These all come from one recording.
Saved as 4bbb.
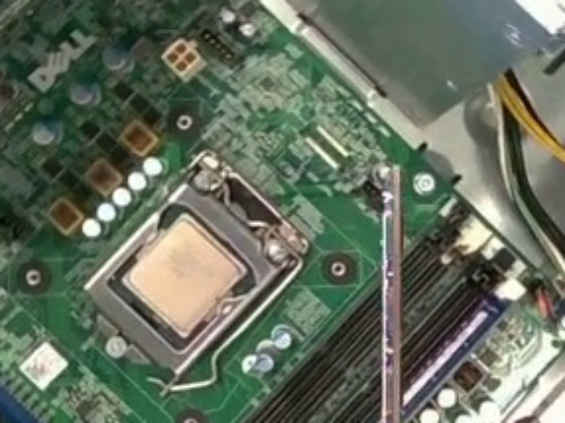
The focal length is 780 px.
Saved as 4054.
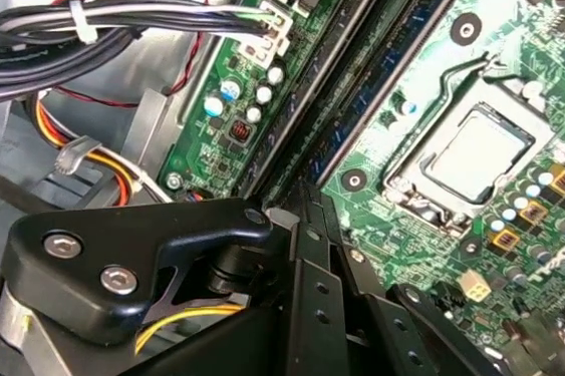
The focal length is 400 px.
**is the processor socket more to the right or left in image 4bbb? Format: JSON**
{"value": "left"}

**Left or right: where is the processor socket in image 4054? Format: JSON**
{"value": "right"}

